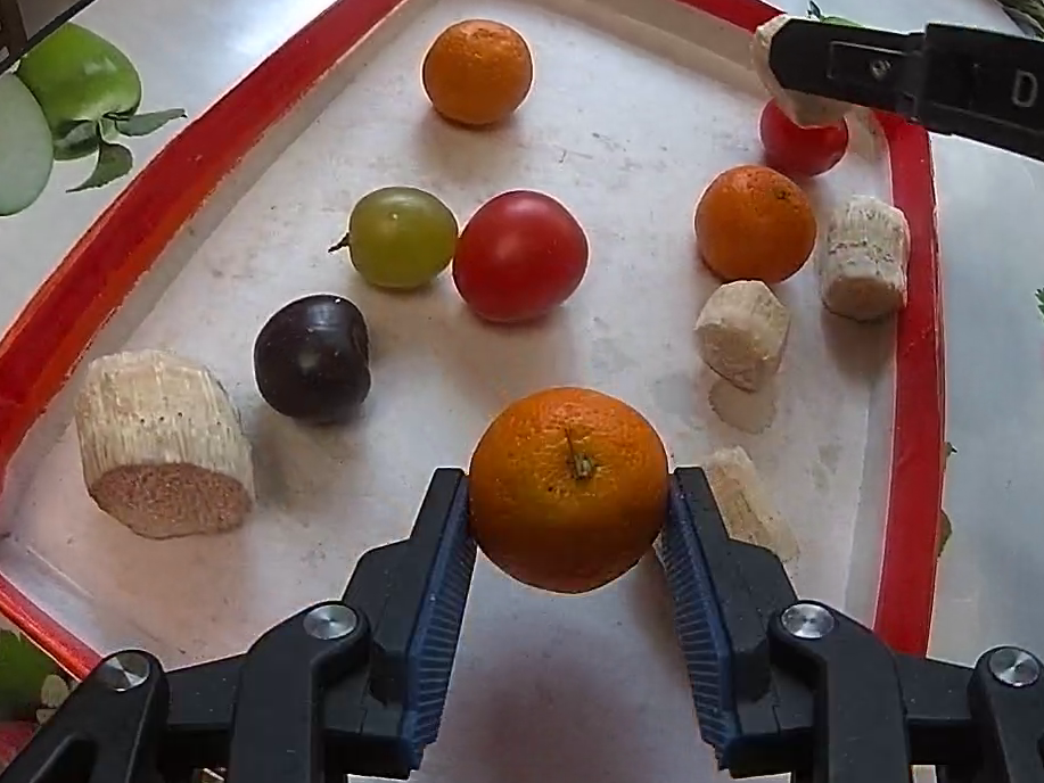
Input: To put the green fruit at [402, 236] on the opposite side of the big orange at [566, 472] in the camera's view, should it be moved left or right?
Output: right
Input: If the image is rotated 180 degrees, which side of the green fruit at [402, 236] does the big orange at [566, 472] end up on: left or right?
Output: left
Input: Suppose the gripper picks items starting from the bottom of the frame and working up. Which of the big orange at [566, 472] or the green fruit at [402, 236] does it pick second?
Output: the green fruit
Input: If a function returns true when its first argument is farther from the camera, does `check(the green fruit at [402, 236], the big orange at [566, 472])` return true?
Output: yes
